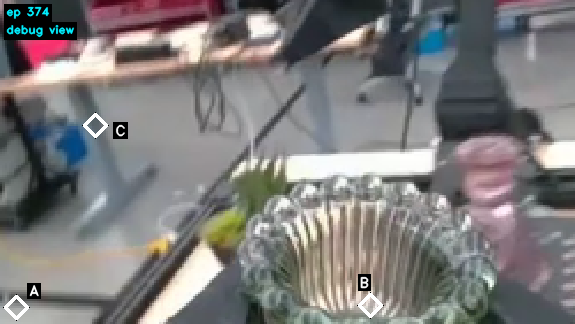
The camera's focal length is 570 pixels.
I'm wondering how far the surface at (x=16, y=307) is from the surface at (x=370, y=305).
~8 ft

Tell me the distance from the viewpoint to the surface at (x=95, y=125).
~10 ft

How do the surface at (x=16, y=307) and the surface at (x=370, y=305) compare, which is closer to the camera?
the surface at (x=370, y=305)

